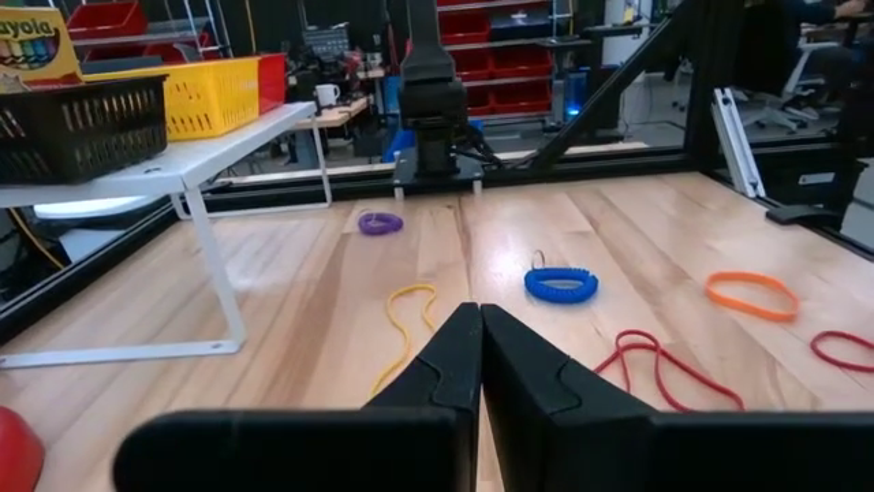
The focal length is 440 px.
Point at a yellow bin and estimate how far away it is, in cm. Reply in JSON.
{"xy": [210, 88], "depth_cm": 35.3}
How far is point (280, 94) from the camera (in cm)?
53.3
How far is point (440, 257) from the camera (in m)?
0.440
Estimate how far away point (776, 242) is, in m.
0.406
